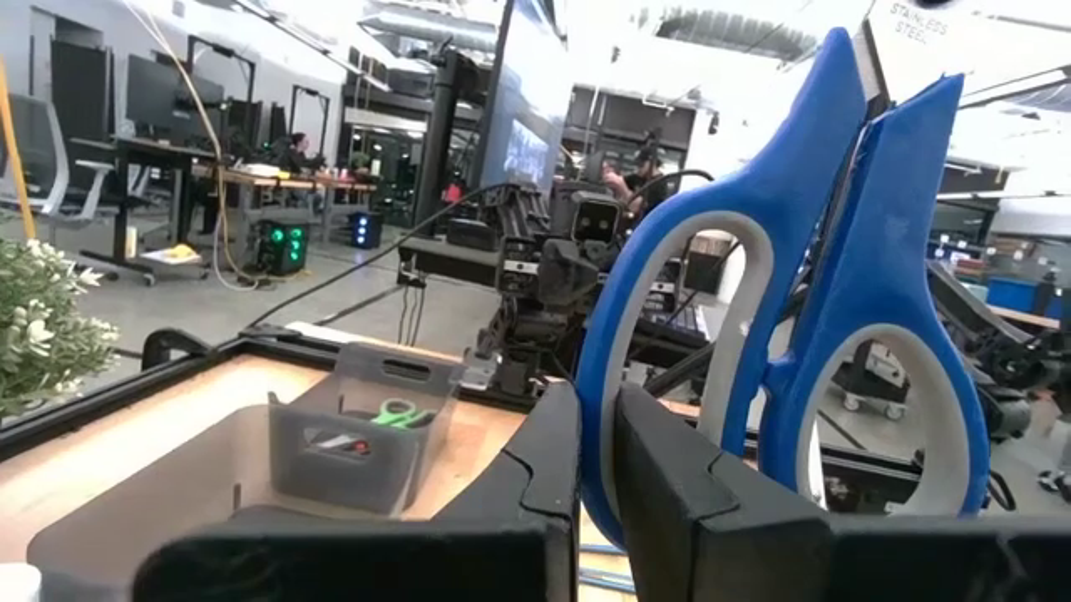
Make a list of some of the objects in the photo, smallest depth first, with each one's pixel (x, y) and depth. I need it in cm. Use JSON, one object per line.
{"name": "green potted plant", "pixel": [47, 348], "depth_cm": 28.3}
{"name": "green scissors", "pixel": [394, 412], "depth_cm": 59.6}
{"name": "large black monitor", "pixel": [526, 109], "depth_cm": 126.0}
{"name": "gray office chair", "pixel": [39, 136], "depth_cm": 336.8}
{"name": "black desk", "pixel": [128, 151], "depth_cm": 370.0}
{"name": "large black monitor", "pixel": [151, 84], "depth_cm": 383.1}
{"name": "black computer monitor", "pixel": [159, 99], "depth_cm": 388.4}
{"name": "black computer tower", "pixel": [281, 244], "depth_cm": 453.4}
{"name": "black computer tower", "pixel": [365, 226], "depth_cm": 542.5}

